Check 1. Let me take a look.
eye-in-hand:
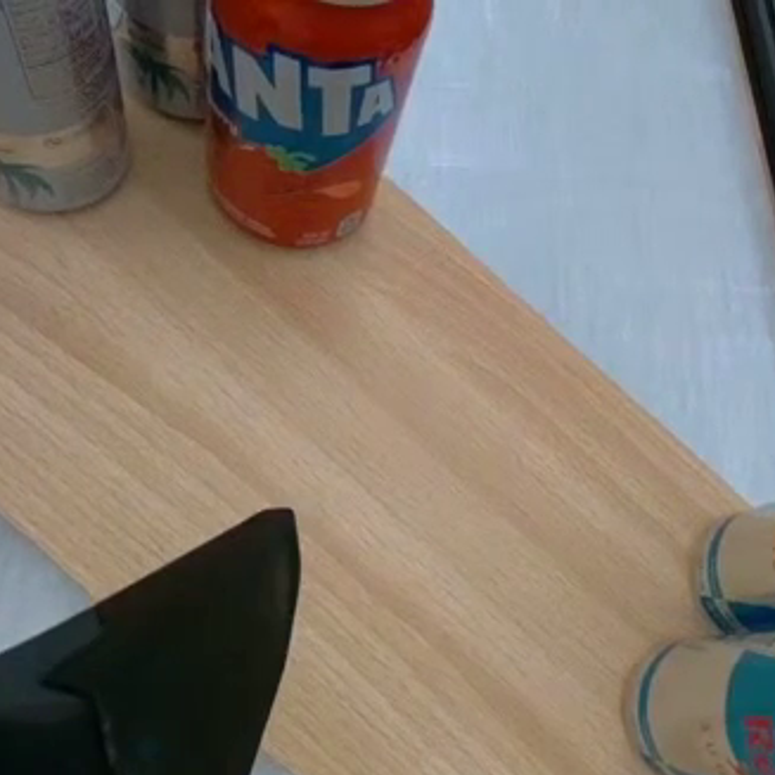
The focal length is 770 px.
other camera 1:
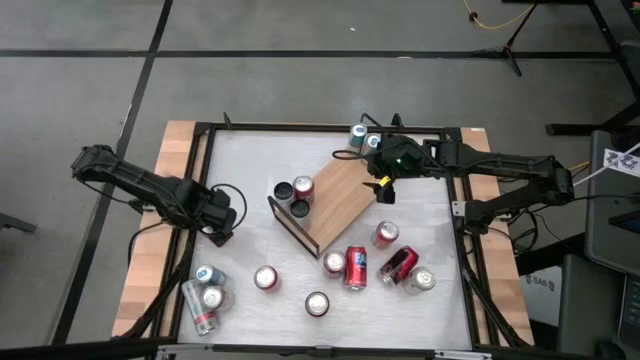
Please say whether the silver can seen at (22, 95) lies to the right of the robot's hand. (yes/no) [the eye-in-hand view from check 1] no
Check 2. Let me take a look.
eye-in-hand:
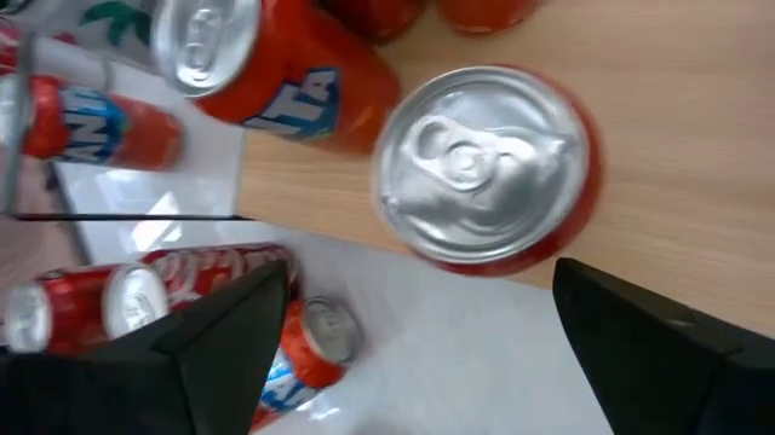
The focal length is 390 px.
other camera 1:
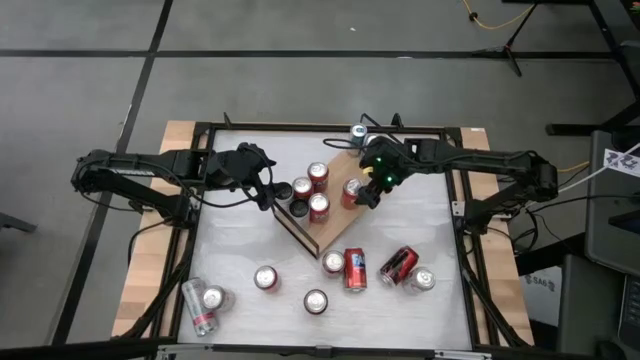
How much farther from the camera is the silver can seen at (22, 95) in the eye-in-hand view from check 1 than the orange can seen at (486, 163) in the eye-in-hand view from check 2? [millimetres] 118
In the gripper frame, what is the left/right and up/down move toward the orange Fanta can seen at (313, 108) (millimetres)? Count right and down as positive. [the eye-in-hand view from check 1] [-56, -64]
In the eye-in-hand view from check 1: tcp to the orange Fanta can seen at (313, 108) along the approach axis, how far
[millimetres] 148
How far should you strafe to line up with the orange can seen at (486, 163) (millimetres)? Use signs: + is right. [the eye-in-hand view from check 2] +16
